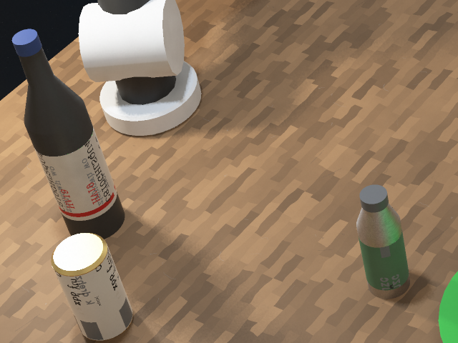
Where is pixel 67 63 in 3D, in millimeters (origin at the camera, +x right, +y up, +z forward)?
(-245, 165, 1890)

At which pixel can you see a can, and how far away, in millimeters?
(92,286), 1394 millimeters

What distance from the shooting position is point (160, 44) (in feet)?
5.354

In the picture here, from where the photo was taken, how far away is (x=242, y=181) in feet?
5.293

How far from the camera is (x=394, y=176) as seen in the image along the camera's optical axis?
5.129ft

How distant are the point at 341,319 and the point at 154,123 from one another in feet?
1.445

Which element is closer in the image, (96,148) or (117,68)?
(96,148)

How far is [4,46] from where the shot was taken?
3475 mm

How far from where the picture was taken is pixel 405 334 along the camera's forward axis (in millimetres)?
1375

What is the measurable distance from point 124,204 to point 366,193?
1.320 feet

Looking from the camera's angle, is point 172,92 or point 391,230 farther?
point 172,92

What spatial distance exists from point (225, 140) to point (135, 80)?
14.8 centimetres

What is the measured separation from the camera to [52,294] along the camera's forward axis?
60.39 inches

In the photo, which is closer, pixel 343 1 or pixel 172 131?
pixel 172 131

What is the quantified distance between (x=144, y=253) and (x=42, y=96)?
24.3cm

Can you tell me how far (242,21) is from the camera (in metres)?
1.878

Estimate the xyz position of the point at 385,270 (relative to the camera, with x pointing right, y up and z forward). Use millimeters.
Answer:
(174, -110, 1385)

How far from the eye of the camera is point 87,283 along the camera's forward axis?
1.389m
